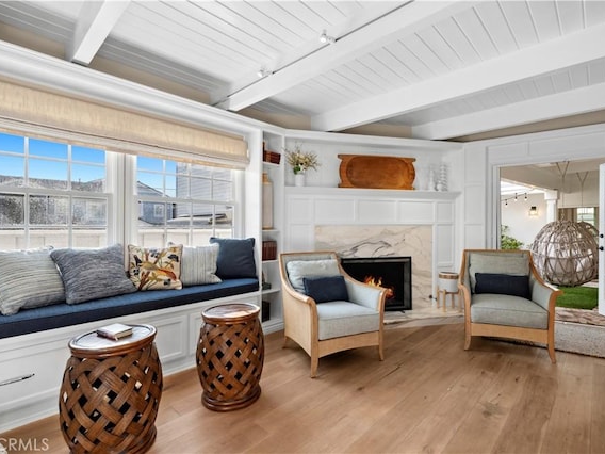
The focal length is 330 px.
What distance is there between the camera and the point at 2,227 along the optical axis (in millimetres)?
2445

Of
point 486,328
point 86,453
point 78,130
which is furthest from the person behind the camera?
point 486,328

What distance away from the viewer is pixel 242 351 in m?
2.19

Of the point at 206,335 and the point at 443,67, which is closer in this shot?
the point at 206,335

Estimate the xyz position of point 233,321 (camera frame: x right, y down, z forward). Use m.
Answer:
(-0.45, 0.62, 2.19)

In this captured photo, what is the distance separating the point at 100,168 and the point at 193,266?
1157 mm

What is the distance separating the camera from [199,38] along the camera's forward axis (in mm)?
2480

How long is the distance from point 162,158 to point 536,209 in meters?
10.5

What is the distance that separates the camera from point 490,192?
4.38 meters

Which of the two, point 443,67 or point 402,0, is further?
point 443,67

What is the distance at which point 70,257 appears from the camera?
2.44 metres

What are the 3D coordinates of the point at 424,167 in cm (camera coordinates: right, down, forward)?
(169, -82, 456)

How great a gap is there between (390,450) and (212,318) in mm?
1294

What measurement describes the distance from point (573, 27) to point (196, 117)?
311 centimetres

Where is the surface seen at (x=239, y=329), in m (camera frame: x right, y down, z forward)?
(-0.42, 0.68, 2.21)

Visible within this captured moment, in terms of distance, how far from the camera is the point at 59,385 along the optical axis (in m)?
2.15

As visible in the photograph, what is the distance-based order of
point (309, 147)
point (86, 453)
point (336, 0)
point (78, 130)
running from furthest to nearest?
point (309, 147) > point (78, 130) > point (336, 0) > point (86, 453)

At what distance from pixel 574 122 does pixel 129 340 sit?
4909 millimetres

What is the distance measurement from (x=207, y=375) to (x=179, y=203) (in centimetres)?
184

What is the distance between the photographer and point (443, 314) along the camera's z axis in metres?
4.02

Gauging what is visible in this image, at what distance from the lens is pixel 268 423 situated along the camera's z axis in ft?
6.58

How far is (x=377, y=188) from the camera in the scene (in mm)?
4412

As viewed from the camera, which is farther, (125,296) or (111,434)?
(125,296)
